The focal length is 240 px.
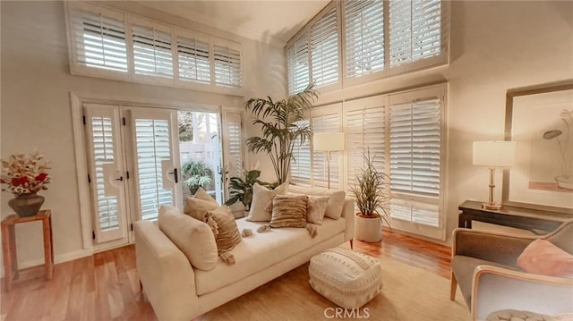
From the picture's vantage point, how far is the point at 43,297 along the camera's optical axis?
7.21 feet

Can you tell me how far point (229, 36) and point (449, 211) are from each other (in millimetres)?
4217

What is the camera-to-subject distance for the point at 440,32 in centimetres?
293

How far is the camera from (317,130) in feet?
14.8

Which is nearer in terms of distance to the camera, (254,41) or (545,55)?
(545,55)

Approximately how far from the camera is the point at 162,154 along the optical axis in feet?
11.4

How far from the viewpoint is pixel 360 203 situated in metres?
3.42

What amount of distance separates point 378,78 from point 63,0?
13.2 feet

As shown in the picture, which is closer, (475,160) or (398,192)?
(475,160)

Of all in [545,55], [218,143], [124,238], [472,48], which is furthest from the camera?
[218,143]

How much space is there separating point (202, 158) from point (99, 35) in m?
3.52

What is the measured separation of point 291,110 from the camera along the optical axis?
4168 millimetres

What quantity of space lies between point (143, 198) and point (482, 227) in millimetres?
4336

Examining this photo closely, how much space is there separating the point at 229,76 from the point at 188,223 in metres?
3.02

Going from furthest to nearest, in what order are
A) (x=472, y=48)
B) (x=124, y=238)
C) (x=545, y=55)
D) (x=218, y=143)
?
(x=218, y=143) > (x=124, y=238) > (x=472, y=48) > (x=545, y=55)

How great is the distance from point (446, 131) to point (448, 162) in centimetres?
38

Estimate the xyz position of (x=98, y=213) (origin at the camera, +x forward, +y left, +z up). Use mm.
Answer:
(3076, 2382, -671)

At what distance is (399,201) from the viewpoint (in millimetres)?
3467

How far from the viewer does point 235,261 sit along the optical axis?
6.20 feet

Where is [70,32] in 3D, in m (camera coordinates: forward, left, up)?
(2.81, 2.51, 1.49)

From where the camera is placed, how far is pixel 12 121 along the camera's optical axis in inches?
102

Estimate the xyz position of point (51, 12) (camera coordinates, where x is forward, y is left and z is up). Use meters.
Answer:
(2.74, 2.66, 1.68)

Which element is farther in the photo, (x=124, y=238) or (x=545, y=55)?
(x=124, y=238)
